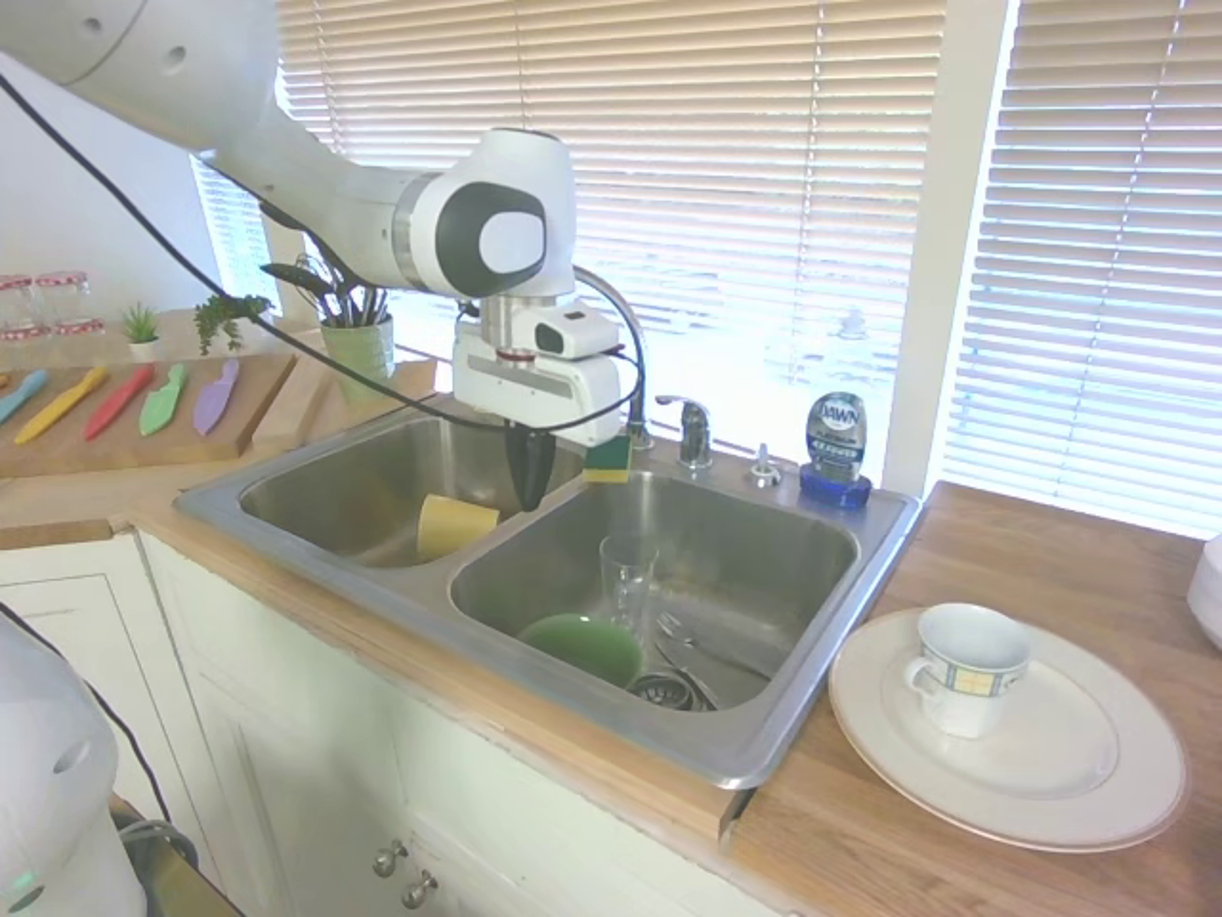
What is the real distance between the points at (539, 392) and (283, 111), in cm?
29.2
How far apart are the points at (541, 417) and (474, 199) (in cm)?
21.3
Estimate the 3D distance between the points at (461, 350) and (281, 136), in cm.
26.1
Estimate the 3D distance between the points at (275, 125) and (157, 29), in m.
0.173
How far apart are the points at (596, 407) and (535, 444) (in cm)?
10.0
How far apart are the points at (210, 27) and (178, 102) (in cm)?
4.0
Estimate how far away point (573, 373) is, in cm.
63.3
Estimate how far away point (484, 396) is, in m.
0.736
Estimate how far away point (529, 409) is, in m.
0.695
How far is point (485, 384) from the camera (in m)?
0.729
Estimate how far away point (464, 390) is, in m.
0.754
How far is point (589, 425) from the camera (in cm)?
64.5
